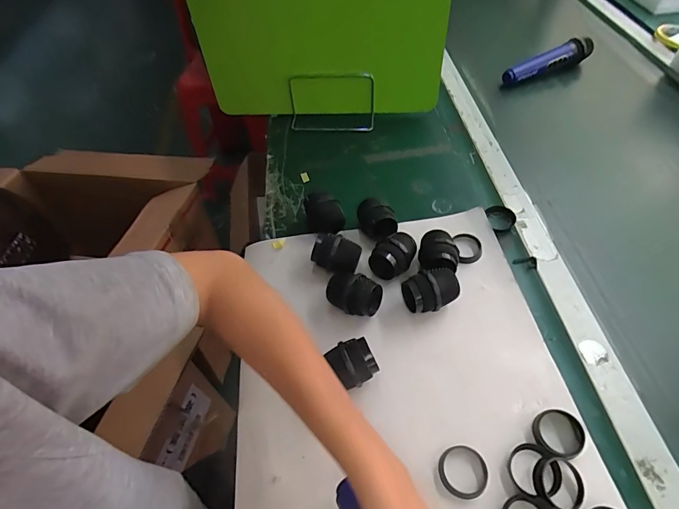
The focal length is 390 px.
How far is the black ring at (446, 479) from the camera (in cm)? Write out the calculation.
Edge pixels: (463, 444), (463, 500)
Real size: about 5.1 cm
Apparent size = 500 - 444 = 56 px
Distance from the camera = focal length * real size / apparent size = 390 * 5.1 / 56 = 35.5 cm
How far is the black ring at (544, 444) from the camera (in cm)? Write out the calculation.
Edge pixels: (532, 433), (585, 433)
Real size: about 5.0 cm
Apparent size = 585 - 532 = 53 px
Distance from the camera = focal length * real size / apparent size = 390 * 5.0 / 53 = 36.8 cm
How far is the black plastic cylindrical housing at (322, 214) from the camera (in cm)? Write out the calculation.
Edge pixels: (324, 192), (324, 233)
Real size: about 5.7 cm
Apparent size = 233 - 192 = 41 px
Distance from the camera = focal length * real size / apparent size = 390 * 5.7 / 41 = 54.2 cm
